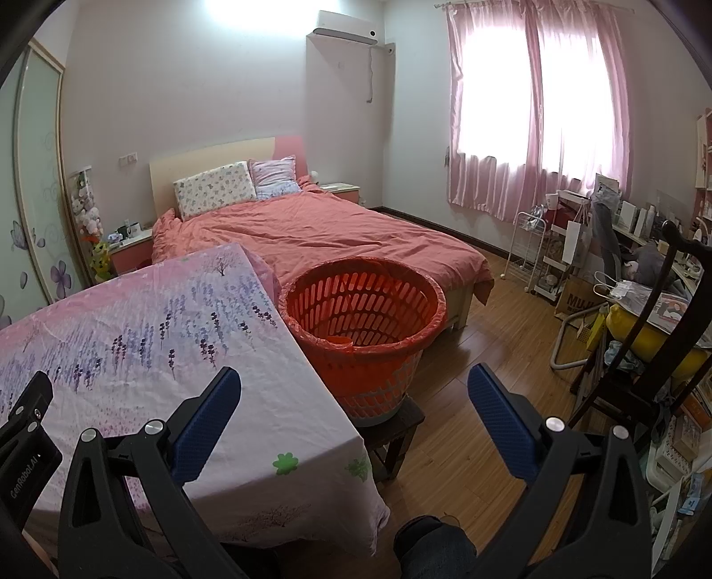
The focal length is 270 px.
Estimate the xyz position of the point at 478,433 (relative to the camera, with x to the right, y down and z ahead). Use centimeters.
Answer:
(48.6, 56.9, 90.7)

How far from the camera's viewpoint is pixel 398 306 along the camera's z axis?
0.569 metres

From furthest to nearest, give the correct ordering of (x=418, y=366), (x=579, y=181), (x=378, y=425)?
(x=579, y=181)
(x=418, y=366)
(x=378, y=425)

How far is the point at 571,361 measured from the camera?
115.9 cm

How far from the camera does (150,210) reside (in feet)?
6.016

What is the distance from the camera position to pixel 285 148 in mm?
2323

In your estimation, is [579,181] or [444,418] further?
[579,181]

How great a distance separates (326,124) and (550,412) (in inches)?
120.43

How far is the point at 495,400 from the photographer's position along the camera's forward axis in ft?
0.269

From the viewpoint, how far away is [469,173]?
7.530 ft

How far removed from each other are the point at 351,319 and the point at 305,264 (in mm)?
565

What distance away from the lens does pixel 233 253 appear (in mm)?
588

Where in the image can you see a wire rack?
(530, 250)

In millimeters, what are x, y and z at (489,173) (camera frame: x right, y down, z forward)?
(1221, -1068, 2142)

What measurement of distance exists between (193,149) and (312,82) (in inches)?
53.86

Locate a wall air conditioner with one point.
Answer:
(347, 31)

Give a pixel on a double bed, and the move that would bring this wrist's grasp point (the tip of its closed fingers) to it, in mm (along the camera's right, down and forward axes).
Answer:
(320, 232), offset (-195, -353, 1343)

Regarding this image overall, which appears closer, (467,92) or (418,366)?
(418,366)

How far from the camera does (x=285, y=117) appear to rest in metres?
2.230

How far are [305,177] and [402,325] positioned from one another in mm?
2316
